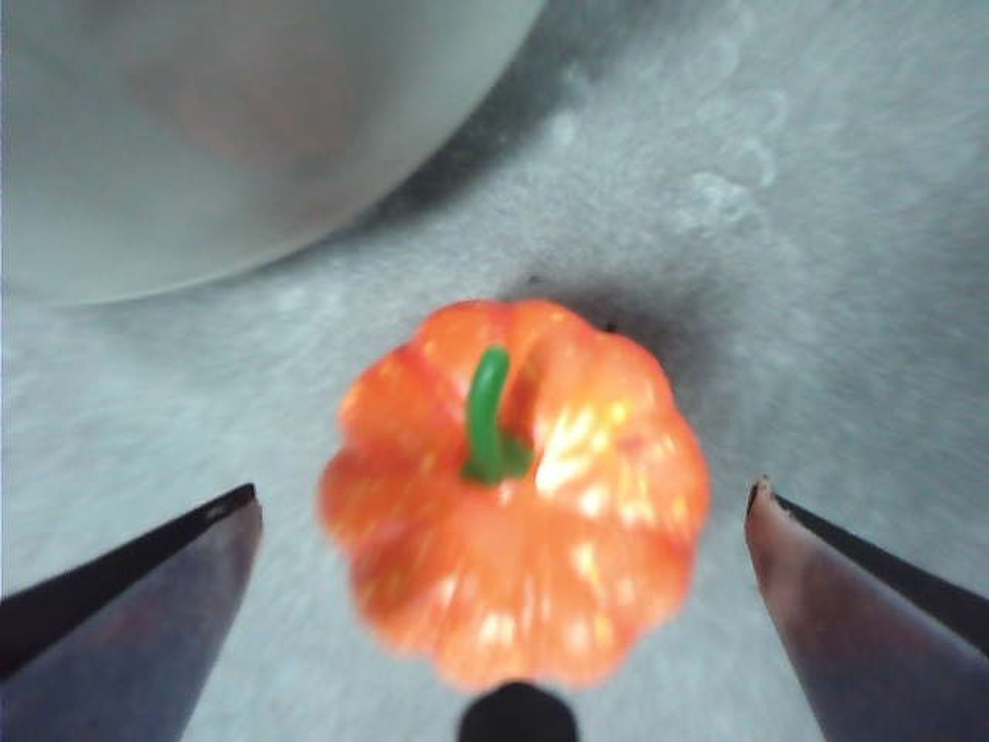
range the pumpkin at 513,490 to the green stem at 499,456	0.9 cm
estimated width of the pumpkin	7.6 cm
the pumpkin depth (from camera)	13.4 cm
